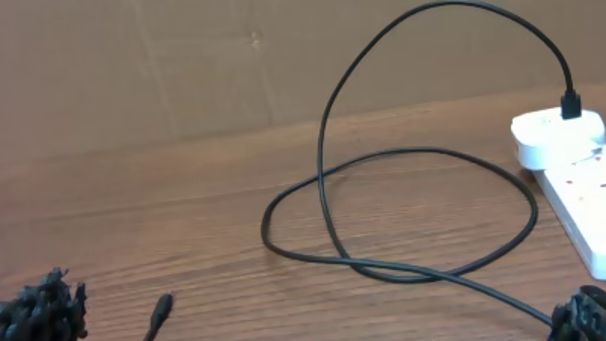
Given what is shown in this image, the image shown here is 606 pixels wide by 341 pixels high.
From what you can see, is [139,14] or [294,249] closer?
[294,249]

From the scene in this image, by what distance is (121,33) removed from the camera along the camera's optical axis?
2.102 ft

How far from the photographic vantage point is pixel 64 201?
24.20 inches

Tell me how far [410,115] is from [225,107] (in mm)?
249

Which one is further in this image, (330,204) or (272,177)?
(272,177)

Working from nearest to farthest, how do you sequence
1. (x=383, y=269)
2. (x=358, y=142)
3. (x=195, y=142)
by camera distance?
(x=383, y=269), (x=358, y=142), (x=195, y=142)

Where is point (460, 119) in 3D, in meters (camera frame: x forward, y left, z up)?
(0.553, -0.182, 0.058)

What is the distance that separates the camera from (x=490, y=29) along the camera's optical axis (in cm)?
55.9

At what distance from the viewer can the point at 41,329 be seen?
0.281 ft

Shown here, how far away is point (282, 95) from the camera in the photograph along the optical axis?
2.114 feet

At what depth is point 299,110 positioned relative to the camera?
0.65 m

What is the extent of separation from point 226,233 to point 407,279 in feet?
0.61

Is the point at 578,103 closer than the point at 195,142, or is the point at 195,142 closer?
the point at 578,103

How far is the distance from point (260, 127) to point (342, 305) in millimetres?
359

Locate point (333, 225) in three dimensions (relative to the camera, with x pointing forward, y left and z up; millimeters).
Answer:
(438, -28, -48)

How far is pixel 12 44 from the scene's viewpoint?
0.67 metres

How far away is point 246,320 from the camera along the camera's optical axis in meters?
0.37

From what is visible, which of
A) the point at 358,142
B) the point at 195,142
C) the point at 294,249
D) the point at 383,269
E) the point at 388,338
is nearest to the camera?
the point at 388,338

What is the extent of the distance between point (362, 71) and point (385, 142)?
0.11m

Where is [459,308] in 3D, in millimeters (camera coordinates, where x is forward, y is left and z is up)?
(327, -104, -91)

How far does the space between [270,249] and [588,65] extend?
1.435 feet

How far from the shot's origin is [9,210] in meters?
0.63

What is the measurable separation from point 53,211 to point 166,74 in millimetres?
217
